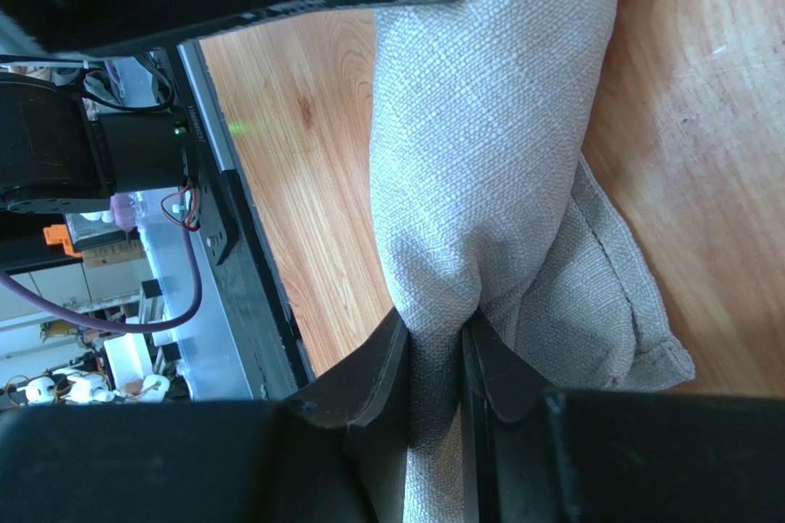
1. Operator question: is the napkin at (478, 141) to the gripper's left in this view?
no
2. Checking: how far is the napkin from my camera right now? Answer in cm.
10.2 centimeters
